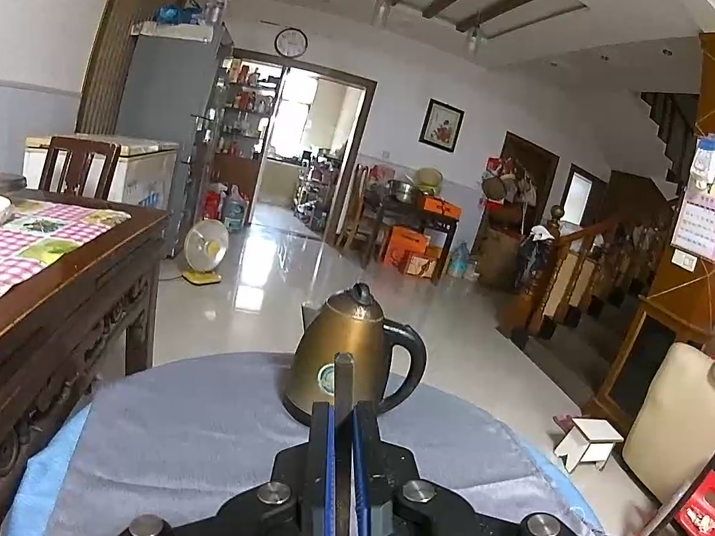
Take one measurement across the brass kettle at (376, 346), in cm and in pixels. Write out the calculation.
Real size ≈ 20.9 cm
Edges: (293, 360), (422, 339)
Size in pixels = √((422 - 293)² + (360 - 339)²) = 131 px
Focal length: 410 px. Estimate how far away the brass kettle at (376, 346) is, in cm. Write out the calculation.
Distance = focal length · real size / size in pixels = 410 · 20.9 / 131 = 65.4 cm
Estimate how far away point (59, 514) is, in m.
0.330
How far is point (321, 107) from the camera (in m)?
4.501
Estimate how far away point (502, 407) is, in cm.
214.0
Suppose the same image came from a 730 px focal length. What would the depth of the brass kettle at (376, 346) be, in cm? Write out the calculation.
Distance = focal length · real size / size in pixels = 730 · 20.9 / 131 = 116.5 cm
